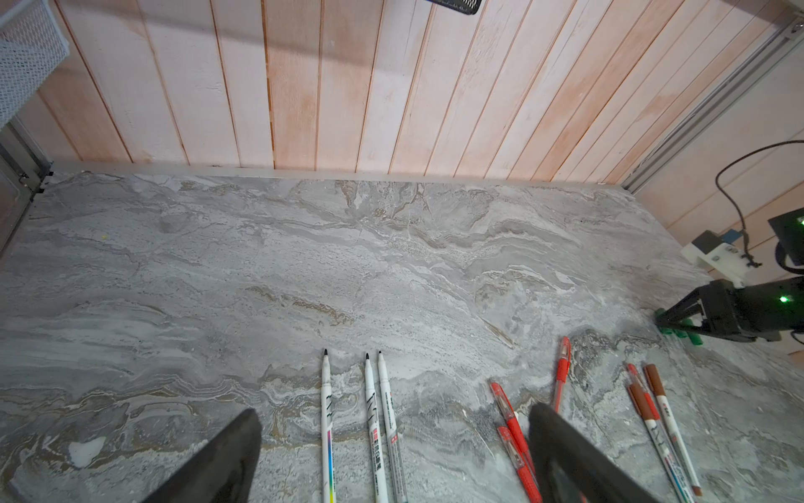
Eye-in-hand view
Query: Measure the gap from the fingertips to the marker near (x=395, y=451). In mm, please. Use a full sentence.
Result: The distance from the fingertips to the marker near (x=395, y=451) is 201 millimetres.
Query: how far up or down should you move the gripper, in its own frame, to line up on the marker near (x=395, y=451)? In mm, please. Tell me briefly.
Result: It's 178 millimetres down in the gripper's frame.
